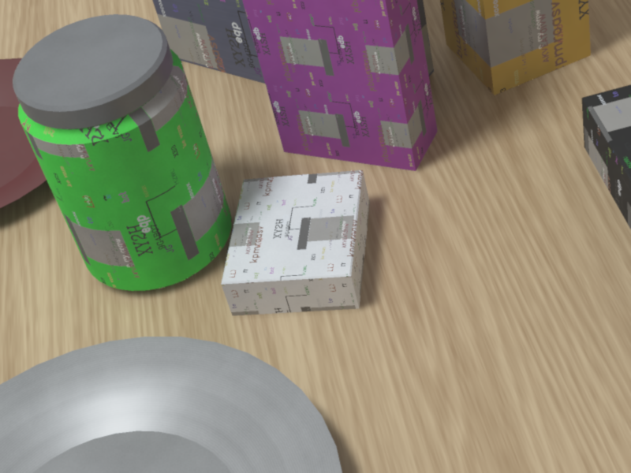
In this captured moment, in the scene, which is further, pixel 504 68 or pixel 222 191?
pixel 504 68

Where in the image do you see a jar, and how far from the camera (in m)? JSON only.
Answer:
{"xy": [124, 150], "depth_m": 0.609}

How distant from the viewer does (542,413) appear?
57.0 cm

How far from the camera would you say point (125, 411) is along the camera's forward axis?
0.610 meters

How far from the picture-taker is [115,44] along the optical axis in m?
0.625

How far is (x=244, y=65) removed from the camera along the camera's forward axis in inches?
31.58

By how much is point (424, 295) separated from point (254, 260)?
0.301 feet

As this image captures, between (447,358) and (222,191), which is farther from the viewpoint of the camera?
(222,191)

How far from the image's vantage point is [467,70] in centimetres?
77.2

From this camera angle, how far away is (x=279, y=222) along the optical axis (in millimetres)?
662

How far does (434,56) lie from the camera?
31.11 inches

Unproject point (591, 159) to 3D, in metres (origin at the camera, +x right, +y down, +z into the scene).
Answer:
(0.156, -0.043, 0.687)

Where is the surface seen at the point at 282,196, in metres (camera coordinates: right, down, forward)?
(-0.018, -0.022, 0.677)

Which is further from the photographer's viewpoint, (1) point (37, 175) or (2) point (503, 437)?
(1) point (37, 175)

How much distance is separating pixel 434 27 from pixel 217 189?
0.734 ft

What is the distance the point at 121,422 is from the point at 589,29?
371 millimetres

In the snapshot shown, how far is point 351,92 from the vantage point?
68.7 cm

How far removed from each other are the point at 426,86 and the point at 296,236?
0.414 feet
